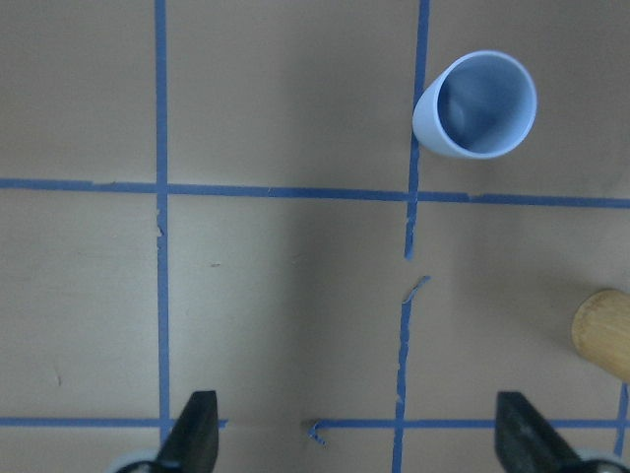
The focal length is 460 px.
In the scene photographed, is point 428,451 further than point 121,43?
Yes

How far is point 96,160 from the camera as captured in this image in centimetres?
43.6

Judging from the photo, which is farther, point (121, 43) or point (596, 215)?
point (596, 215)

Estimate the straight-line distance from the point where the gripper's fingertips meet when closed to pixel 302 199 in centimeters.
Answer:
30.7

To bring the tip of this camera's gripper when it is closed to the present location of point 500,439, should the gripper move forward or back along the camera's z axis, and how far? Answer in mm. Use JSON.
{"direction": "back", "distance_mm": 18}

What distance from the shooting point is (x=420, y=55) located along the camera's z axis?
436 millimetres

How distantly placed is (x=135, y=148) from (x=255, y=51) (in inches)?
5.78

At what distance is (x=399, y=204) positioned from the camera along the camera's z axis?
1.497 ft

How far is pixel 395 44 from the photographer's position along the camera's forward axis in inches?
17.06

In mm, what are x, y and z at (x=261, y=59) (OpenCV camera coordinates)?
(-55, -166, 430)

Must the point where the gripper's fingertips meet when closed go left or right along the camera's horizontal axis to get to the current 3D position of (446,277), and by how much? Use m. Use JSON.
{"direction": "right", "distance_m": 0.119}

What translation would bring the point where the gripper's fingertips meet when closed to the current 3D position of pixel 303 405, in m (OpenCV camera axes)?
(-0.029, 0.122, 0.323)

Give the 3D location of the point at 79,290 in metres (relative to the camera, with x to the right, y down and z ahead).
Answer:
(-0.240, 0.054, 0.454)

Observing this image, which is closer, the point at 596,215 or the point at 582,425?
the point at 596,215

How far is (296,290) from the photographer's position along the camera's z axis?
0.464 meters

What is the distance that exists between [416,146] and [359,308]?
174 mm

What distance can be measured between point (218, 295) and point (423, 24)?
33.1cm

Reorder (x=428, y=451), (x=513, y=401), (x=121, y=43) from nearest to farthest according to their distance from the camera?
(x=513, y=401)
(x=121, y=43)
(x=428, y=451)

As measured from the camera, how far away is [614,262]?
1.565 ft

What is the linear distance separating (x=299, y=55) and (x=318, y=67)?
0.021 meters

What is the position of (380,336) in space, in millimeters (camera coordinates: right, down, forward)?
(64, 105, 476)

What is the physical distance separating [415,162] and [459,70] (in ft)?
0.302

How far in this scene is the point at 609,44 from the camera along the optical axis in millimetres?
442

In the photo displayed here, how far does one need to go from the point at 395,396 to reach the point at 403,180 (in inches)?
9.01

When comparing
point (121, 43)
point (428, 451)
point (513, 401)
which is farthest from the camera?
point (428, 451)

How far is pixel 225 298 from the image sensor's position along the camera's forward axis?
1.517ft

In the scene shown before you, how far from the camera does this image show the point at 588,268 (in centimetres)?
47.7
